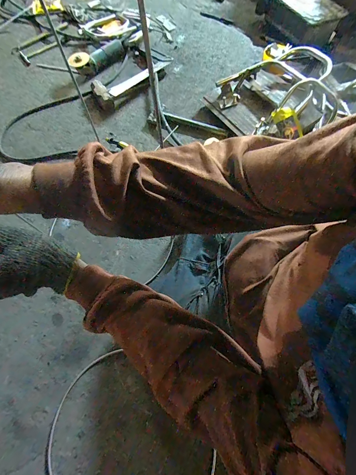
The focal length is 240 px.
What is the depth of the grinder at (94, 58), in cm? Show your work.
Edge pixels: (70, 66), (124, 49)
True span ≈ 25.7 cm
Span in the image = √((124 − 70)² + (66 − 49)²) = 57 px
Distance = focal length × true span / span in the image = 240 × 25.7 / 57 = 108.2 cm
